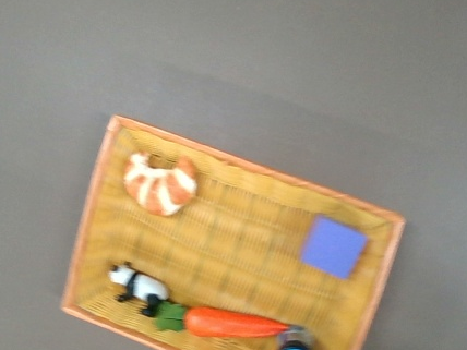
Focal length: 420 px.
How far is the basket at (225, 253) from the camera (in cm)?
54.7
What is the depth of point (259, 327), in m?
0.588
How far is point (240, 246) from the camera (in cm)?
60.3
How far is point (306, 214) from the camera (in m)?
0.583
